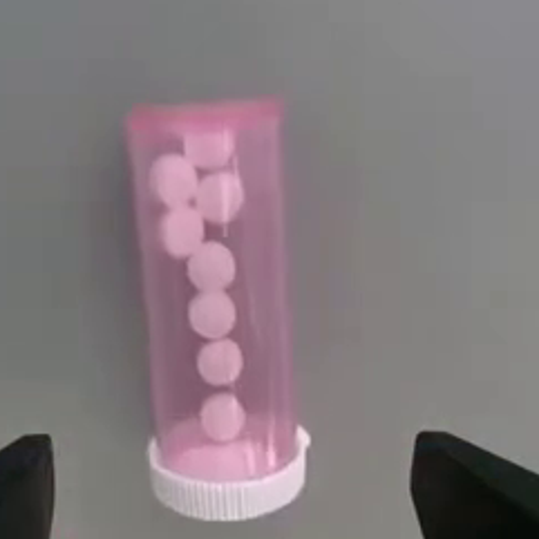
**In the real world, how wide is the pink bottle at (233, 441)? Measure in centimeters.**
2.4 cm

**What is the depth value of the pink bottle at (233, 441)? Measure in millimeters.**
122 mm

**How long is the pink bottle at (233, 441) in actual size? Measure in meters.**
0.066 m

